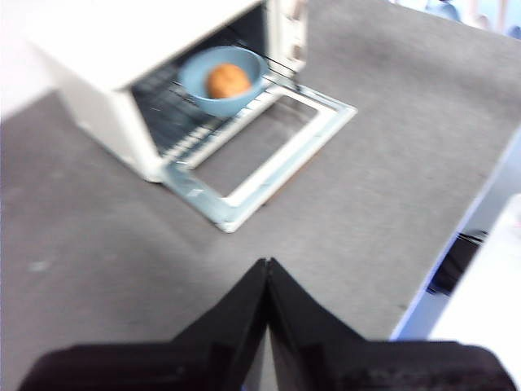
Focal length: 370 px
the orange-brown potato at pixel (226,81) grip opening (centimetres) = 6.4
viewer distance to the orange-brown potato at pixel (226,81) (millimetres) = 557
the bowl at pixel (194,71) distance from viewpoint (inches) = 22.0
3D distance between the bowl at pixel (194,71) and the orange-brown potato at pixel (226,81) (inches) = 2.1
